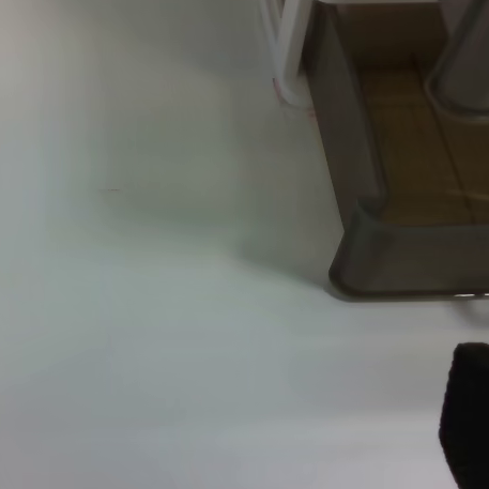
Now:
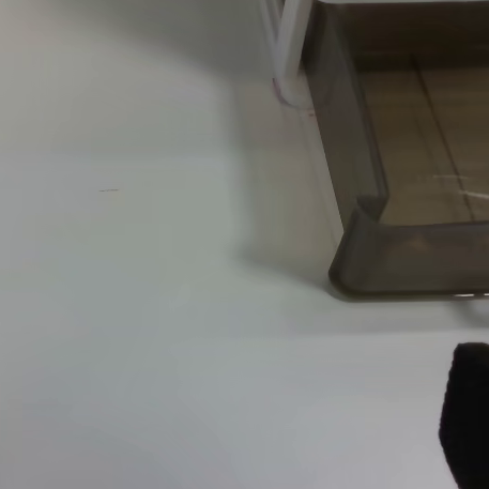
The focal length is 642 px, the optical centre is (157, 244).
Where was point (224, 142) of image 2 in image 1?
[137, 294]
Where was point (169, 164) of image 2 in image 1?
[85, 329]
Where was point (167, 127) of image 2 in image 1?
[78, 290]
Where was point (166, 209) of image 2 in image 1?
[89, 380]
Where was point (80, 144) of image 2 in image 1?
out of view
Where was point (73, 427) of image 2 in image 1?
out of view
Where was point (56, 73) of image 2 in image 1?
out of view
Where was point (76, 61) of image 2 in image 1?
out of view
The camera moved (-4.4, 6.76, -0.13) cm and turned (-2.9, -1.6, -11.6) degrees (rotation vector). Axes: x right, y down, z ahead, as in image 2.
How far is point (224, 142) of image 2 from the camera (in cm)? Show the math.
Same point in image 1: (137, 294)
Lens distortion: small
With the camera's turn undone = (137, 294) rotated by (2.9, 1.6, 11.6) degrees = (149, 258)
Parallax in y = 258 − 142 = 116 px
Pixels from centre = 258 − 244 = 14 px
Depth = (focal length × move down − pixels from centre × move ahead) ÷ parallax = (642 × 6.76 − 14 × (-0.13)) ÷ 116 = (4339.92 − (-1.82)) ÷ 116 = 4341.74 ÷ 116 = 37.4 cm
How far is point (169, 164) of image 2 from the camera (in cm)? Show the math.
Same point in image 1: (85, 329)
Lens distortion: small
With the camera's turn undone = (85, 329) rotated by (2.9, 1.6, 11.6) degrees = (91, 282)
Parallax in y = 282 − 164 = 118 px
Pixels from centre = 282 − 244 = 38 px
Depth = (focal length × move down − pixels from centre × move ahead) ÷ parallax = (642 × 6.76 − 38 × (-0.13)) ÷ 118 = (4339.92 − (-4.94)) ÷ 118 = 4344.86 ÷ 118 = 36.8 cm
